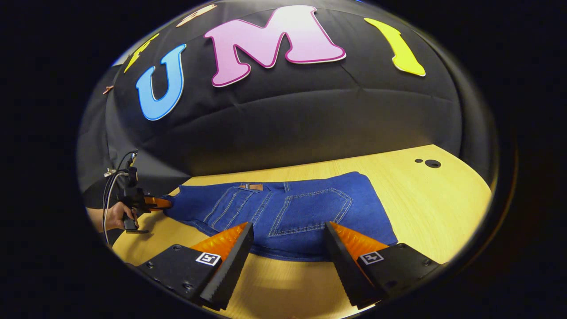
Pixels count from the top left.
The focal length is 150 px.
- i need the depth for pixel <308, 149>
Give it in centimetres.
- It's roughly 42.0 cm from the lens.
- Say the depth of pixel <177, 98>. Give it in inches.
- Somewhere near 13.2 in.
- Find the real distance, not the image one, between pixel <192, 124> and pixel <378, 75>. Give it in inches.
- About 23.6 in apart.
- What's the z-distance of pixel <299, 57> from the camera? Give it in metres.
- The depth is 0.260 m.
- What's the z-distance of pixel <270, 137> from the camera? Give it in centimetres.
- Somewhere near 40.9 cm.
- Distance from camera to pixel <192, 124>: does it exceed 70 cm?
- nope
